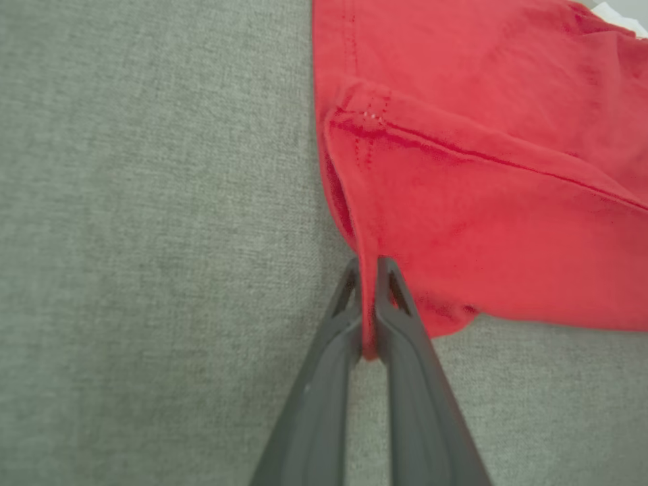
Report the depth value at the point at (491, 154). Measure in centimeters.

12.2 cm.

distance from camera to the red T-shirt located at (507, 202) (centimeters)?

12.3 cm.

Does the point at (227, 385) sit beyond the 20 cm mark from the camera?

No.

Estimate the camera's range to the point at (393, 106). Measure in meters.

0.114 m.

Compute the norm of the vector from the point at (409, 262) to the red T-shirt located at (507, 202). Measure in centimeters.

5.1 cm.

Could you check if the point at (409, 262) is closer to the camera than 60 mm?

No.

